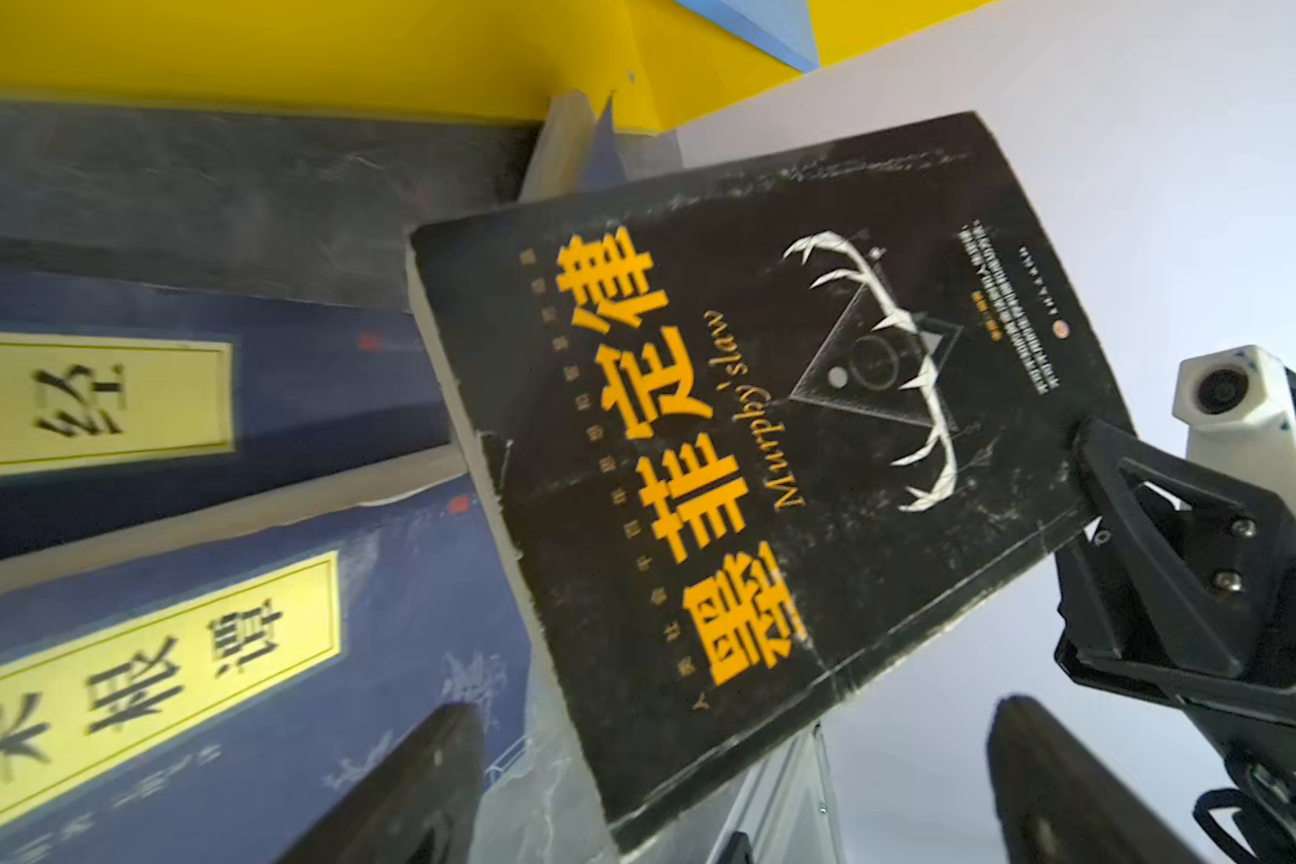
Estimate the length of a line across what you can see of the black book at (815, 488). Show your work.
True size ≈ 14.1 cm
Endpoints: (690, 172), (886, 665)
Size in pixels = sqrt((886 - 690)^2 + (665 - 172)^2) = 531 px
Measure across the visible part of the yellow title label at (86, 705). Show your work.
True size ≈ 2.9 cm
Endpoints: (57, 646), (116, 765)
Size in pixels = sqrt((116 - 57)^2 + (765 - 646)^2) = 133 px
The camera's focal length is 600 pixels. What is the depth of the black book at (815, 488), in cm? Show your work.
Distance from the camera = focal length * true size / size in pixels = 600 * 14.1 / 531 = 15.9 cm
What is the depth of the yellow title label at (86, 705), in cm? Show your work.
Distance from the camera = focal length * true size / size in pixels = 600 * 2.9 / 133 = 13.1 cm
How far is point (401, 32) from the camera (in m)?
0.26
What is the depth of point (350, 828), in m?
0.07
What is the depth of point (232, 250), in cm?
19.5
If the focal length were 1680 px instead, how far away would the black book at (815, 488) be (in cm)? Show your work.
Distance from the camera = focal length * true size / size in pixels = 1680 * 14.1 / 531 = 44.6 cm
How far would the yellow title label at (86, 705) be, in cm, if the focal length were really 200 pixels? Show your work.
Distance from the camera = focal length * true size / size in pixels = 200 * 2.9 / 133 = 4.4 cm
